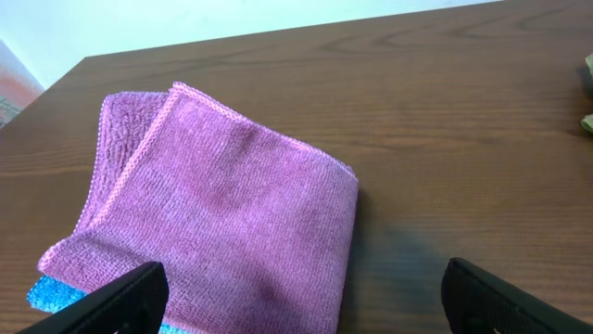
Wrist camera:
1. Would you say the end effector should go up or down, in its camera view, to point directly at the blue cloth at pixel (51, 292)? Format: JSON
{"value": "down"}
2. Report the distance the blue cloth at pixel (51, 292) lies ahead of the fingertips along the gripper's heading. Use cm. Format: JSON
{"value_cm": 5.0}
3. On which side, left or right, of the fingers is the blue cloth at pixel (51, 292)? Format: JSON
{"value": "left"}
4. How far does the hand need to go straight ahead to be even with the pink cloth at pixel (232, 204)? Use cm. Format: JSON
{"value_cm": 7.6}
